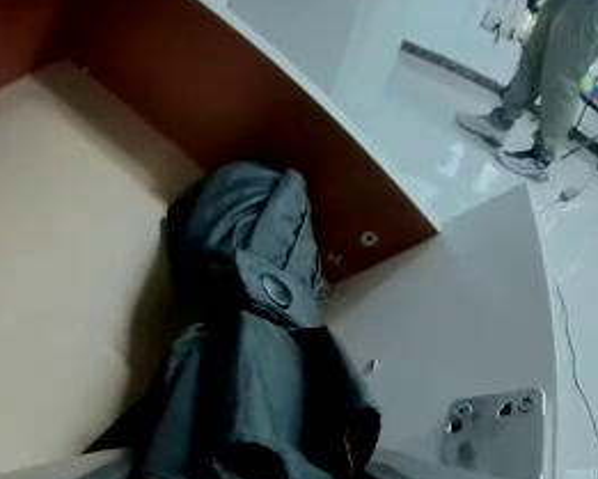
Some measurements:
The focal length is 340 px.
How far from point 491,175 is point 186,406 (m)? Somewhere around 1.746 m.
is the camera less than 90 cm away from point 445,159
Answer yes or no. No.
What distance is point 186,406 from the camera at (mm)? That's 94 mm.
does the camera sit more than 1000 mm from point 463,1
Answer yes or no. Yes.
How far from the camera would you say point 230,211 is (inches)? 5.8 in from the camera.
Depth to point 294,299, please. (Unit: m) Point 294,299 sits about 0.128 m away.
